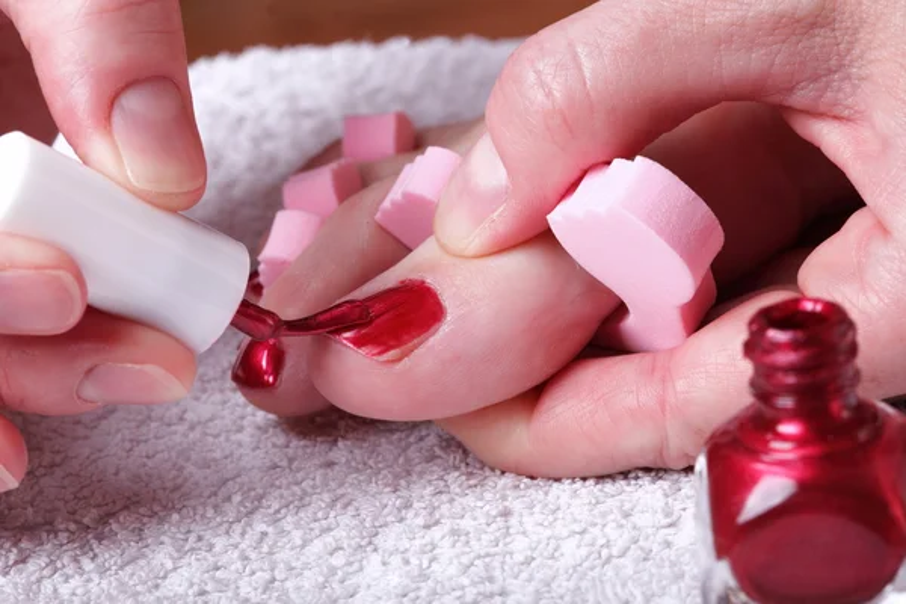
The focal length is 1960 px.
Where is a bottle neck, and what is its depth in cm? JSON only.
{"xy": [807, 375], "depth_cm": 22.1}
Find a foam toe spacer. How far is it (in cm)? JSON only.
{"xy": [642, 249], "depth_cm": 28.6}
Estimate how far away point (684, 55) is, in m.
0.29
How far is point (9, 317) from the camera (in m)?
0.27
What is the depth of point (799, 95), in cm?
29.0
